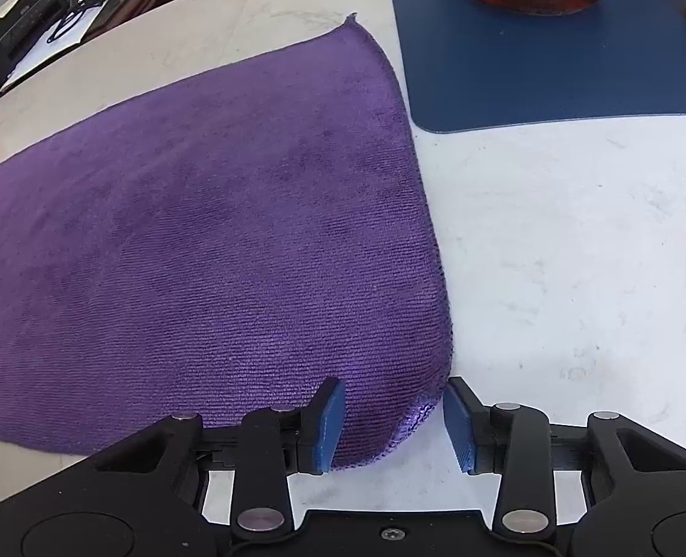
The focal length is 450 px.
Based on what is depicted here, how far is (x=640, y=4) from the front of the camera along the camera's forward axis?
10.50 inches

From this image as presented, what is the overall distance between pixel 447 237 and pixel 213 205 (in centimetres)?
13.4

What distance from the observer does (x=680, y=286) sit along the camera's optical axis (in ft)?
0.51

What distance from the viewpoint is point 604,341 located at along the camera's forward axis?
0.515ft

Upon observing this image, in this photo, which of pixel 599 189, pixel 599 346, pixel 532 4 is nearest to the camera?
pixel 599 346

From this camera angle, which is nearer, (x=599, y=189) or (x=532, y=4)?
(x=599, y=189)

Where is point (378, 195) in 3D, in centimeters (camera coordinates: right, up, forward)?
(1.7, 4.2, 22.1)

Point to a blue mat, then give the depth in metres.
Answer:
(595,65), 0.236 metres

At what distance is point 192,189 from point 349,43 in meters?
0.16

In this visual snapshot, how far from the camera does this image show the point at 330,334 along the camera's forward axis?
7.49 inches

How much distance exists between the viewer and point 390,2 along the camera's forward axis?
333mm

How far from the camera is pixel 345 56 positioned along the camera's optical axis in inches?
11.56

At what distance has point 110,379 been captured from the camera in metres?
0.21

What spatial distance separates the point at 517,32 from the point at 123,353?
0.33 metres

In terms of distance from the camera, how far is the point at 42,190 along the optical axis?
0.34 meters

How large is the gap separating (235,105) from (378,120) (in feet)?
0.38

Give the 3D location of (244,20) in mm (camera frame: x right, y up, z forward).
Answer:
(-103, 254, 385)

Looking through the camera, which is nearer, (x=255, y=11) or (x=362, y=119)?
(x=362, y=119)
